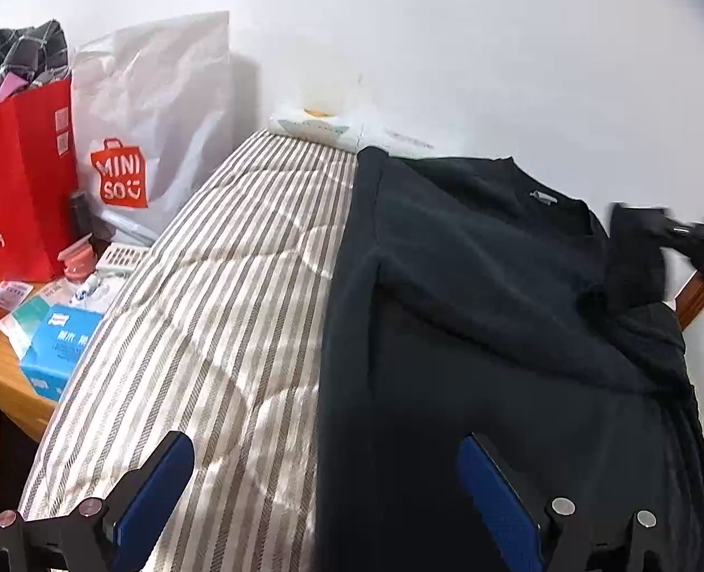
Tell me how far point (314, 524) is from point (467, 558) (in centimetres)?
7.9

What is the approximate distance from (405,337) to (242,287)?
0.346ft

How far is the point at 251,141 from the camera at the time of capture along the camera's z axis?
386 mm

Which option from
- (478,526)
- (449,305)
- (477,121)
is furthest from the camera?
(477,121)

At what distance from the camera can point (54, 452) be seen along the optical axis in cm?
9.8

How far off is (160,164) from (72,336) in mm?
227

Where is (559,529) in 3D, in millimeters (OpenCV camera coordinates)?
(50, 53, 53)

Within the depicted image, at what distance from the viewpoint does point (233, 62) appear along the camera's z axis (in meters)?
0.388

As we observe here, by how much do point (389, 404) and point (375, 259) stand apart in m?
0.087

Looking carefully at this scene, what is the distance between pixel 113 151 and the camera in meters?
0.328

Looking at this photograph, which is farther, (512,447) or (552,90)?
(552,90)

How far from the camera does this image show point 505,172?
0.423m

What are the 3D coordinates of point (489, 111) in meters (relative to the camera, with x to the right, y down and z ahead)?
(0.197, -0.255, 0.415)

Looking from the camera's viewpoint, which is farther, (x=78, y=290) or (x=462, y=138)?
(x=462, y=138)

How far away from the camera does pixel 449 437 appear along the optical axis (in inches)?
6.59

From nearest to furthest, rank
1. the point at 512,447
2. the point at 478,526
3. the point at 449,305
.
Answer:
the point at 478,526, the point at 512,447, the point at 449,305

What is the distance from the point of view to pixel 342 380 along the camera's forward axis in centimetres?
15.6

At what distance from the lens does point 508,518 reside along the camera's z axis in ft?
0.221

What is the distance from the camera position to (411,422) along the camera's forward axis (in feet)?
0.551

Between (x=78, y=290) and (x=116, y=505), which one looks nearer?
(x=116, y=505)

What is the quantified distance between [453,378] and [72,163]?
517 mm

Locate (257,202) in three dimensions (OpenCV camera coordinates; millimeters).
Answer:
(-81, -74, 285)

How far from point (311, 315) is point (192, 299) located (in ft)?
0.241
